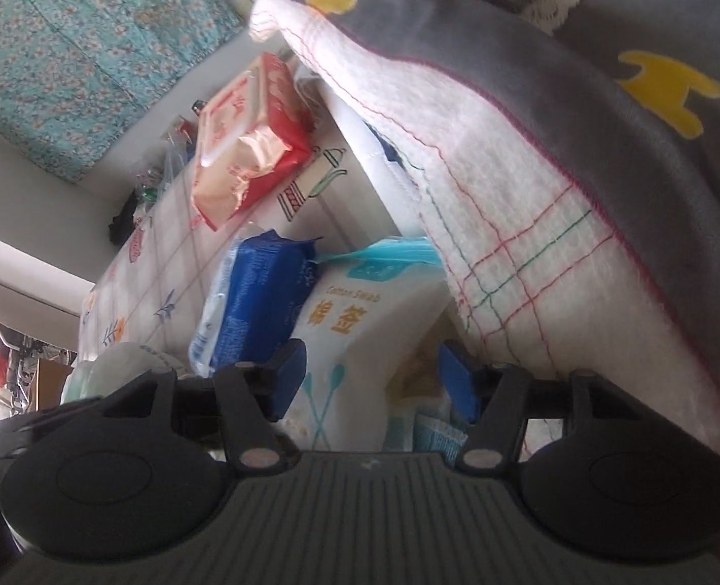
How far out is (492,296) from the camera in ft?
0.395

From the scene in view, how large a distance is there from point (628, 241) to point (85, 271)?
2.086 meters

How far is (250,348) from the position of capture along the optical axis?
0.216 m

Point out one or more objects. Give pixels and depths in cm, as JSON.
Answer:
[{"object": "blanket", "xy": [518, 213], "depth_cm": 11.2}, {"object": "red wipes pack", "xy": [243, 142], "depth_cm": 26.9}]

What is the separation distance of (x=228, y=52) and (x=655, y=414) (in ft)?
6.417

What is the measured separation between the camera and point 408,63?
14.9cm

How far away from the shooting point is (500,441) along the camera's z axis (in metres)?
0.063

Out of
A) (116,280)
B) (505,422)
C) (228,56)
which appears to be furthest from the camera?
(228,56)

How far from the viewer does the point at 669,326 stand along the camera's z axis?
8.0cm

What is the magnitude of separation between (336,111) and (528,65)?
167 mm

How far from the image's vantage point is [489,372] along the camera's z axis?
9.1cm

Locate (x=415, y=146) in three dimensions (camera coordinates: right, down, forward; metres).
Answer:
(0.023, -0.060, 0.147)

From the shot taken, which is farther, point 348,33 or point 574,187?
point 348,33

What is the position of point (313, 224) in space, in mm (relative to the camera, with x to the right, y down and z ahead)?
(-33, -47, 264)

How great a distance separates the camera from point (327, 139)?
0.289m

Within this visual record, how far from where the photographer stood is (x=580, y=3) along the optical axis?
143 millimetres
